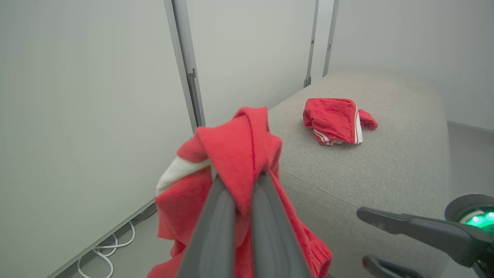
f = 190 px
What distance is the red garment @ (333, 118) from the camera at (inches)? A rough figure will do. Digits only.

18

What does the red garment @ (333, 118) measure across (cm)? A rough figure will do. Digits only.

11

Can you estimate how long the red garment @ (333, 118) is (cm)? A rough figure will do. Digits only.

19

